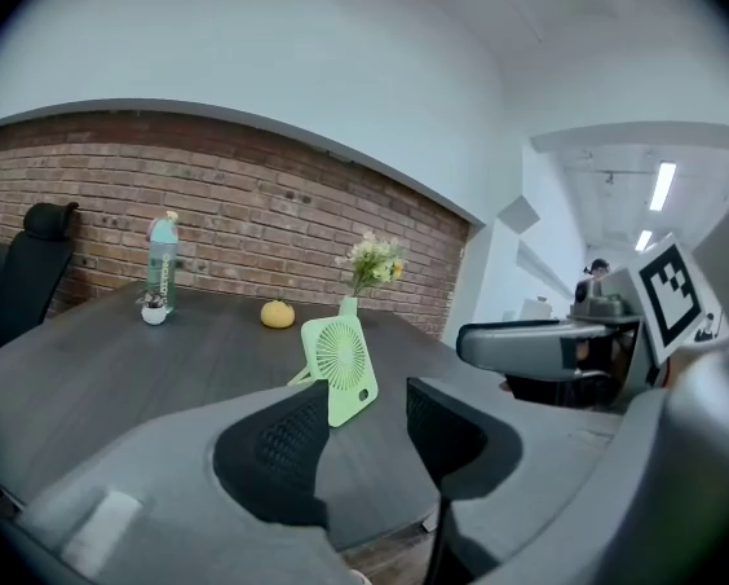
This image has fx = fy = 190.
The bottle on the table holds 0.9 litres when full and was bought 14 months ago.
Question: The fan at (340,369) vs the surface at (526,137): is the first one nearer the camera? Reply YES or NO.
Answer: YES

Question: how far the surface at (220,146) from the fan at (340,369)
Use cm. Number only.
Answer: 90.2

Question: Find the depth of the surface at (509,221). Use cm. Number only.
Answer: 110.0

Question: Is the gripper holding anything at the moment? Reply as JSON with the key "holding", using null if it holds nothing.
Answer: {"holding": null}

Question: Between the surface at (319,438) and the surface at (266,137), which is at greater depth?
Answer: surface at (266,137)

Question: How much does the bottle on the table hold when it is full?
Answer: The bottle holds 0.9 litres when full.

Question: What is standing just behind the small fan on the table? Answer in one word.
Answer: Flowers

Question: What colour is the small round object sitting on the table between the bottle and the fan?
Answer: The small round object is yellow.

